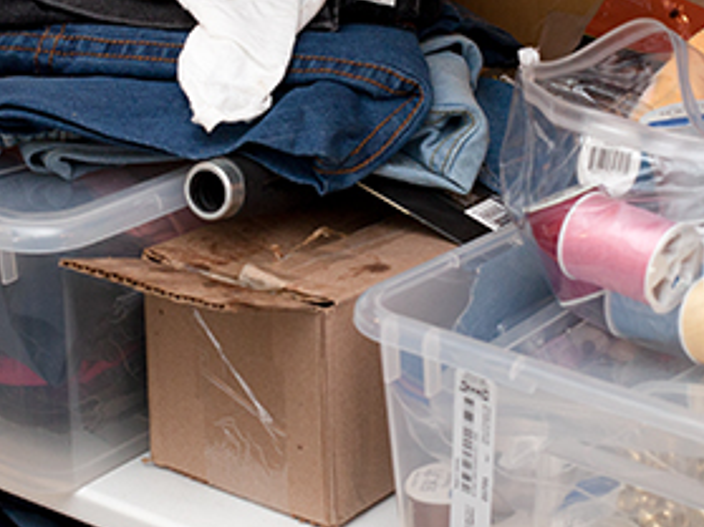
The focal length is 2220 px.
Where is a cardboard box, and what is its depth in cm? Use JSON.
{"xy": [273, 351], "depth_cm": 105.0}
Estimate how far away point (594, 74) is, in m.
1.069
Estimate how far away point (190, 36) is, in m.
1.087
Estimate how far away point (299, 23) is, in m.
1.099
